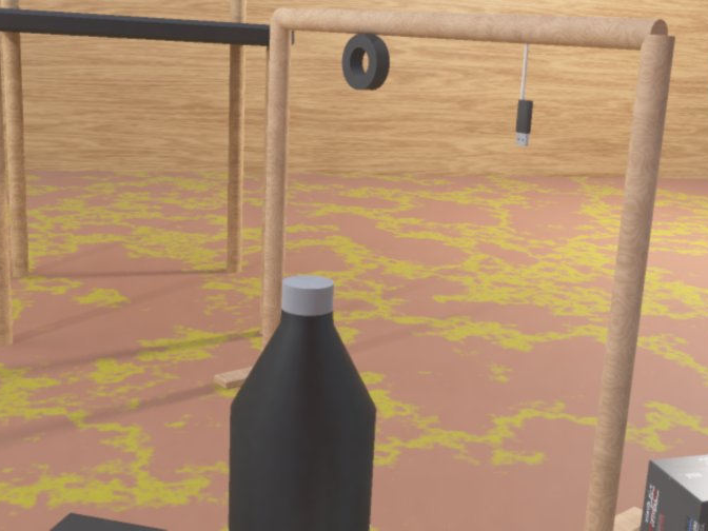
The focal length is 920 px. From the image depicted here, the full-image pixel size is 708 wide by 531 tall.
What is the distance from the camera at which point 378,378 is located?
1.262 metres

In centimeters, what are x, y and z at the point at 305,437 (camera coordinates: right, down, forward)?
(-2.7, 9.6, 51.8)

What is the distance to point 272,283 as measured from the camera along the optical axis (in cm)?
121.6

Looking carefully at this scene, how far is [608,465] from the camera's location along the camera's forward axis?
82.2 cm

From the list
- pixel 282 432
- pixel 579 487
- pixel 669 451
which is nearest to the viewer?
pixel 282 432

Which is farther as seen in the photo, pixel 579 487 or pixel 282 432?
pixel 579 487

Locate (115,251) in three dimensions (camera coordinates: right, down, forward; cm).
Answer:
(-48.3, -2.9, 190.1)

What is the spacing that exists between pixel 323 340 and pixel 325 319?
0.012m

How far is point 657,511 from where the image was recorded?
0.632m

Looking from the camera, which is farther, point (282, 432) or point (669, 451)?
point (669, 451)

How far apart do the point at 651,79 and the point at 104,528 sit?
1.950ft

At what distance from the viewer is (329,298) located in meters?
0.536

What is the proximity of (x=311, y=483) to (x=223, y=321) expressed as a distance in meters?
0.971

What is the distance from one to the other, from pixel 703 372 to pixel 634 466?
0.378 metres

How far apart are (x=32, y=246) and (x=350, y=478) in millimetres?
1529

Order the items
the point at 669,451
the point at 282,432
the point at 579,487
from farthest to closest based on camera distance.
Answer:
the point at 669,451, the point at 579,487, the point at 282,432

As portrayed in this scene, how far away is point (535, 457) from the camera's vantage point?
104.0 centimetres

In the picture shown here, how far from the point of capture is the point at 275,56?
1.147 meters

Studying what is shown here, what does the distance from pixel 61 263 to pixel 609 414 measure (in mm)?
1253

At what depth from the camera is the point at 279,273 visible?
3.987ft

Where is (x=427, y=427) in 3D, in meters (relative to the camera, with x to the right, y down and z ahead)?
(0.088, 0.195, 1.111)

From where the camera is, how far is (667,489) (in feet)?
2.034
